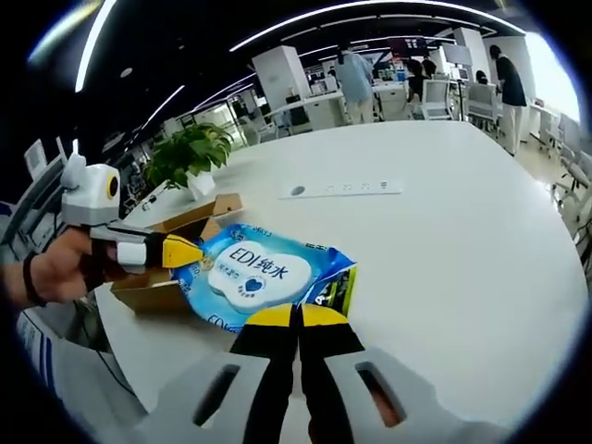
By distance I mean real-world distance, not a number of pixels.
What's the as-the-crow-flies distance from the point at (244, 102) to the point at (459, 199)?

It's about 638.0 cm.

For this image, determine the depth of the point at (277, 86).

Somewhere near 448.8 cm.

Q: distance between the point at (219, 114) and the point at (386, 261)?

Roughly 661.7 cm in a straight line.

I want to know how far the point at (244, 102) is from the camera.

Roughly 516.7 cm.

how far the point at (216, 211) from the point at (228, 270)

About 21.3 cm.

